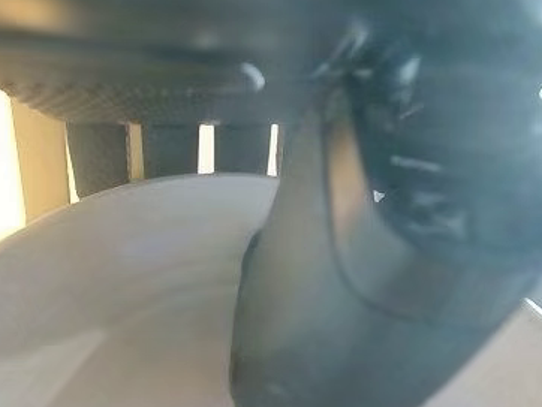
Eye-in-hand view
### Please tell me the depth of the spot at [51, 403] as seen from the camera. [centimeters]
7.7 cm.

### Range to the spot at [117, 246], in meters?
0.084 m.

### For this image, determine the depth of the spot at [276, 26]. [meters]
0.068 m.

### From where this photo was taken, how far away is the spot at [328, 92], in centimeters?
6.5 cm.

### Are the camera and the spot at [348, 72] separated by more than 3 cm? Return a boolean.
True

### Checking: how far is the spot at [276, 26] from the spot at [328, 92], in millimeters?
13 mm.

